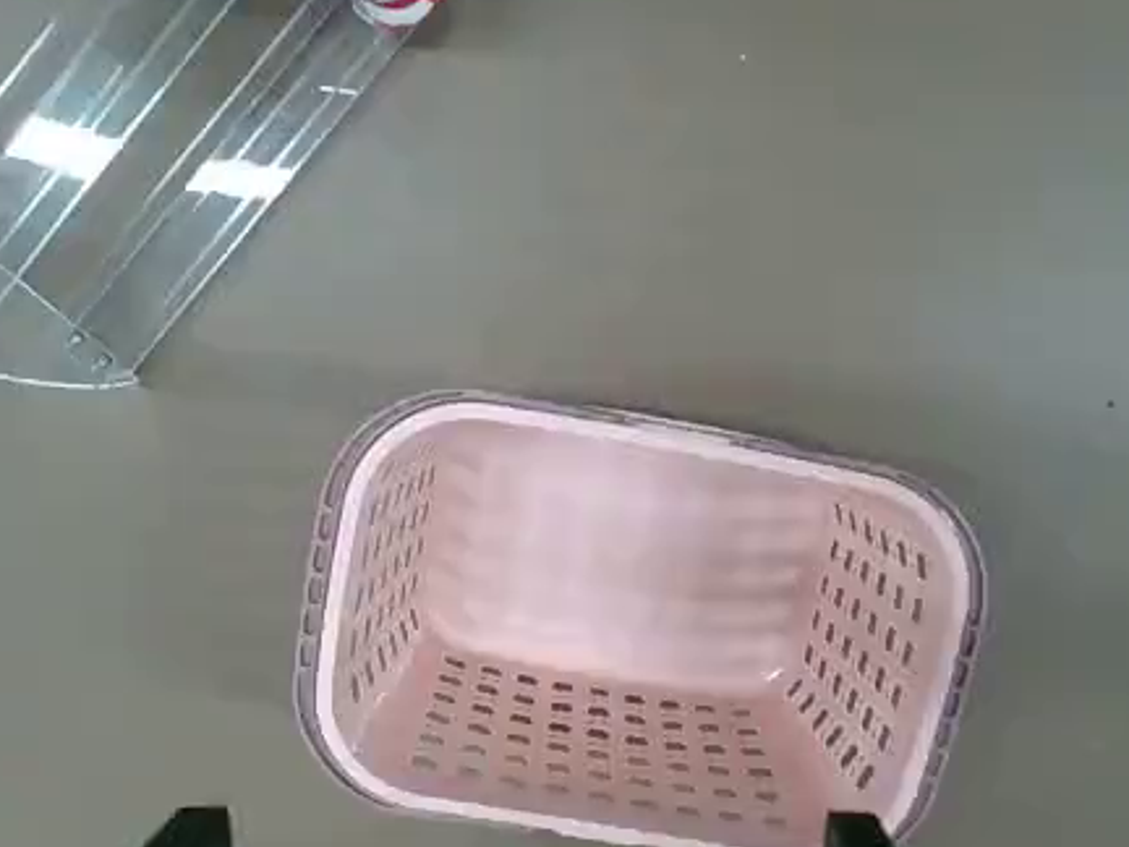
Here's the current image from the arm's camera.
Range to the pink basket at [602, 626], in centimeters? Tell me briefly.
The range from the camera to the pink basket at [602, 626] is 62.7 cm.

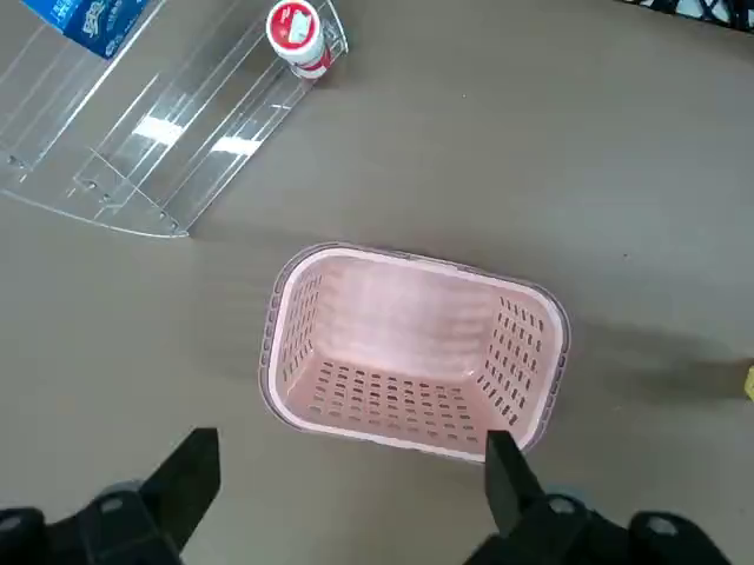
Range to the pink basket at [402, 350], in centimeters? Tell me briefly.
The range from the camera to the pink basket at [402, 350] is 62.8 cm.

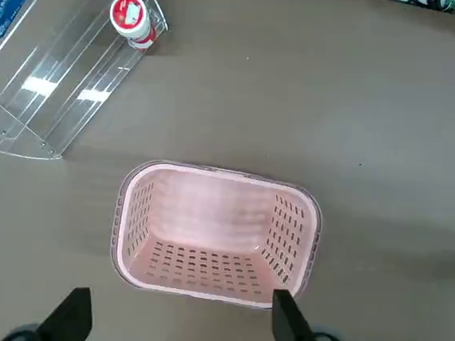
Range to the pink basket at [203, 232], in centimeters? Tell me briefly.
The range from the camera to the pink basket at [203, 232] is 62.7 cm.

